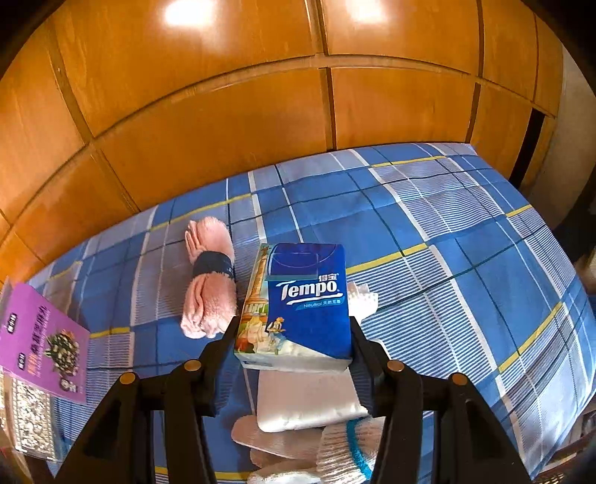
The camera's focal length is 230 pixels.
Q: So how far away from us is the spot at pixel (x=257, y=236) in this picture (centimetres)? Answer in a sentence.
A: It's about 25.9 cm away.
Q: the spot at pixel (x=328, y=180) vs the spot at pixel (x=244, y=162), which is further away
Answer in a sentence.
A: I think the spot at pixel (x=244, y=162).
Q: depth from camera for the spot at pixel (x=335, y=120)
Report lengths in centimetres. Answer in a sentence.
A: The depth is 32.9 cm.
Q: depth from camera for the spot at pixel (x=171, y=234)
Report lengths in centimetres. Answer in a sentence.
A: It's roughly 28.5 cm from the lens.
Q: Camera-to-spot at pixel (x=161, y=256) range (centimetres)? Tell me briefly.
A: 26.4 cm.
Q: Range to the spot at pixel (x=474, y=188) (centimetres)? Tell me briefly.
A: Approximately 26.6 cm.
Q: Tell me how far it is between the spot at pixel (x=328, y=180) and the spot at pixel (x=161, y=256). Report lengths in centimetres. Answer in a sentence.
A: The distance is about 24.8 cm.
